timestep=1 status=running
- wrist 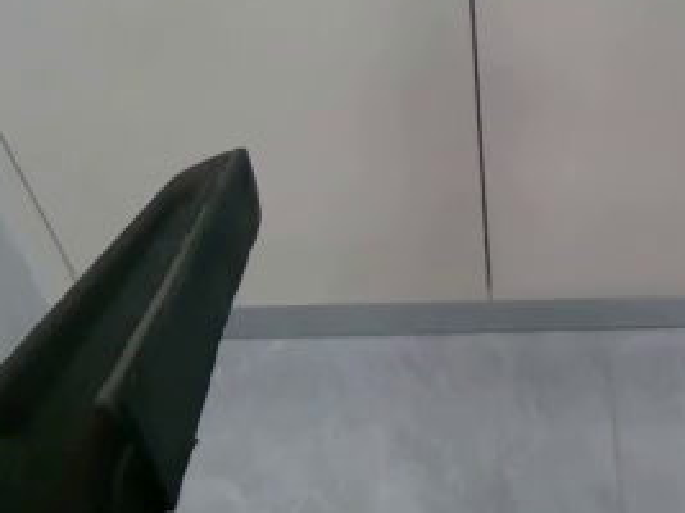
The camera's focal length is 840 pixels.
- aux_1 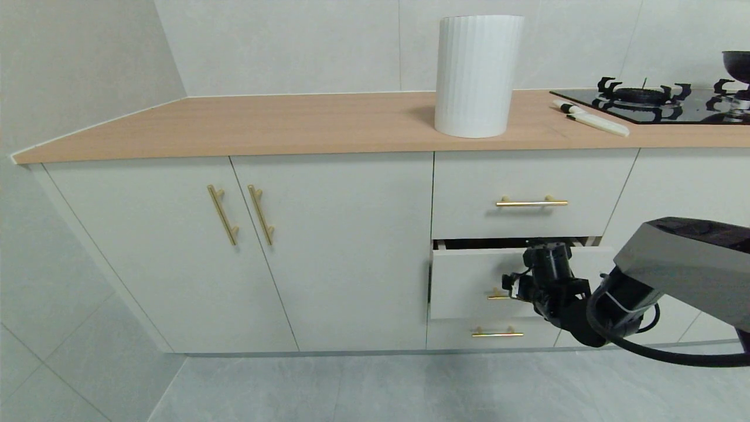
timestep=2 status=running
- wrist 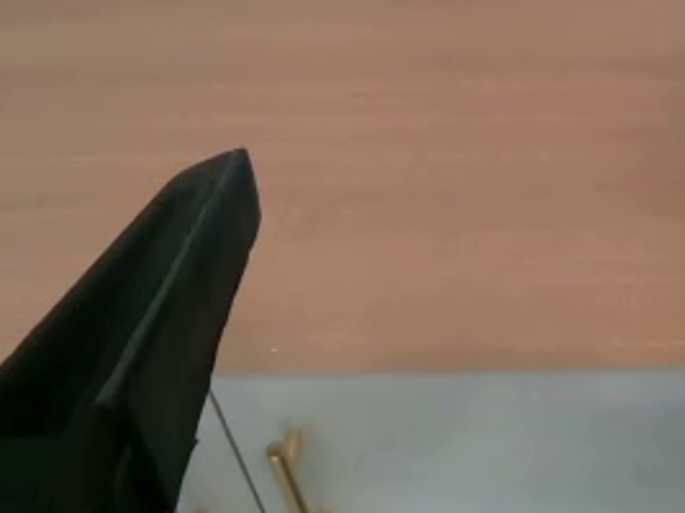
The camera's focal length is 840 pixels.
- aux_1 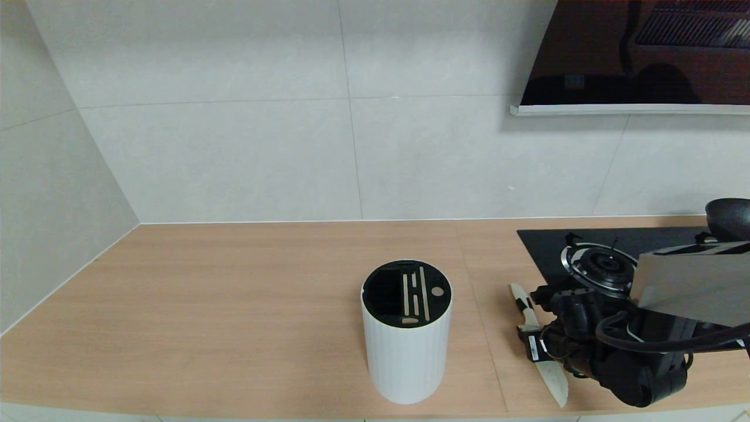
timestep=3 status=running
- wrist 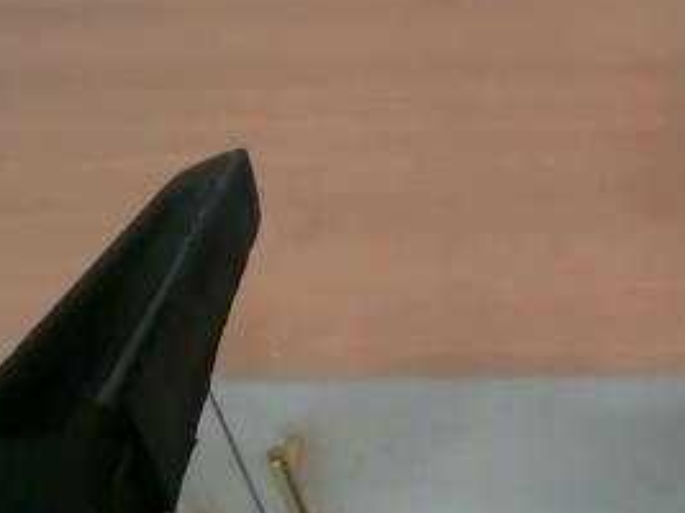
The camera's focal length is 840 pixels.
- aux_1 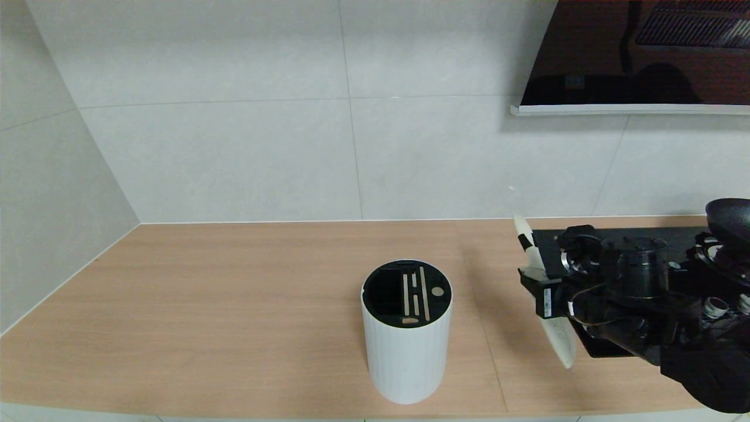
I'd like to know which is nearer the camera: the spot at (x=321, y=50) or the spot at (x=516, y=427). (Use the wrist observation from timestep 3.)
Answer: Looks like the spot at (x=516, y=427).
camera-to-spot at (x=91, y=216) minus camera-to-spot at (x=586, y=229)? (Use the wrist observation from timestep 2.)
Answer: Roughly 72 mm.
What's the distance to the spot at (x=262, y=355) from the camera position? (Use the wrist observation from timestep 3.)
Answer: I'd estimate 423 mm.
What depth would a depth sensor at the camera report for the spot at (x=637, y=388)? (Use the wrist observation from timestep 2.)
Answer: Depth: 397 mm.
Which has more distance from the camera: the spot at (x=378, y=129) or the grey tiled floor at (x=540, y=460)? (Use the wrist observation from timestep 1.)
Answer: The grey tiled floor at (x=540, y=460) lies farther out.
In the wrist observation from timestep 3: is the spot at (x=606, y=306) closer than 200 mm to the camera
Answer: no
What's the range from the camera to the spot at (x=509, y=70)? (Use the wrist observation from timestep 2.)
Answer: Roughly 565 mm.
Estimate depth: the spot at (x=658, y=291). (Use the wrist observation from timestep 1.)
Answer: Around 811 mm.
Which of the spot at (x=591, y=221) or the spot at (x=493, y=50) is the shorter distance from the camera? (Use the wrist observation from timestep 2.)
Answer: It's the spot at (x=591, y=221).
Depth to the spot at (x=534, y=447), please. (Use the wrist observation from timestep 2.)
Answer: Around 454 mm.
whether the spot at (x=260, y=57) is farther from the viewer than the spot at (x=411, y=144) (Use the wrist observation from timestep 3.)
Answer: yes
